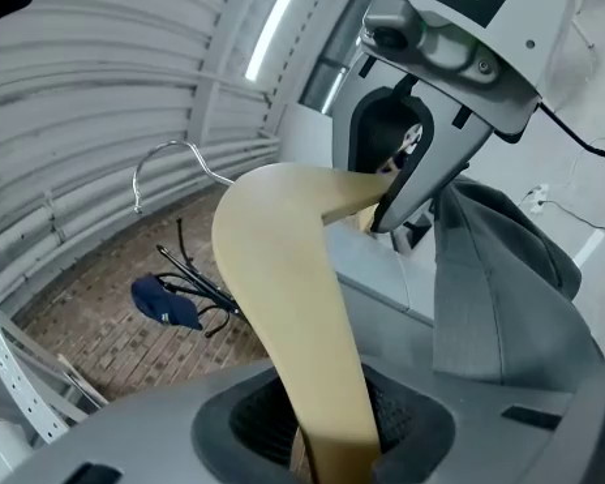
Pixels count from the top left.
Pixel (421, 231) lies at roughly 86.1 inches from the camera.
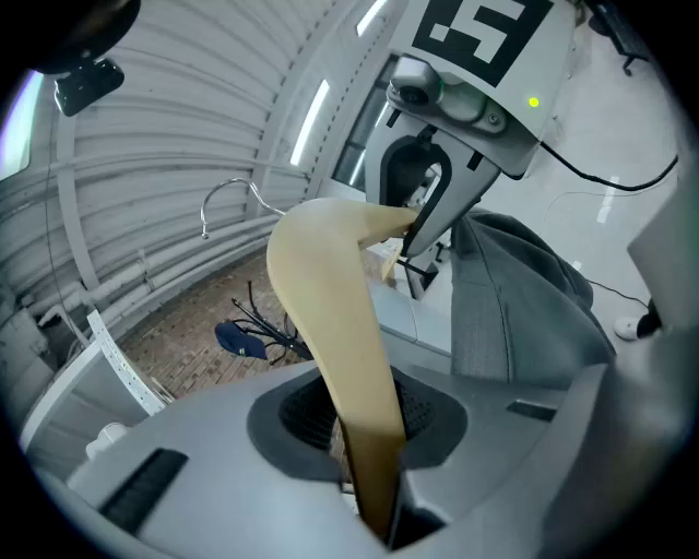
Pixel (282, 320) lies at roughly 54.7 inches from the camera.
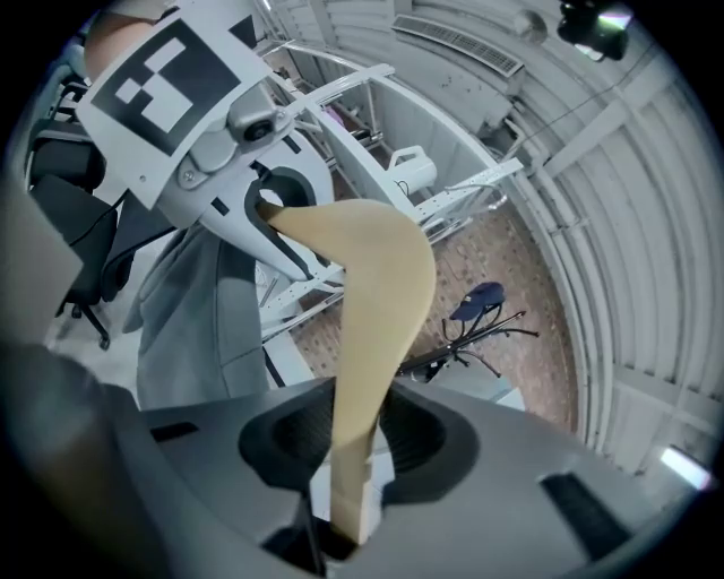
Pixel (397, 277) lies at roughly 3.6 inches from the camera.
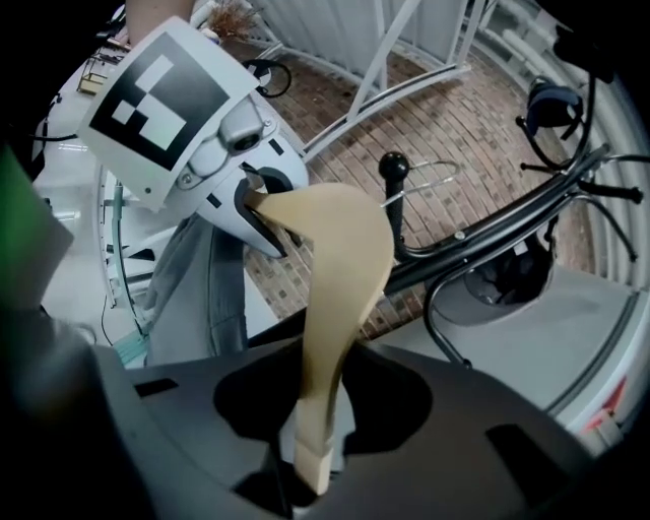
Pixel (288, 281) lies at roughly 29.8 inches from the camera.
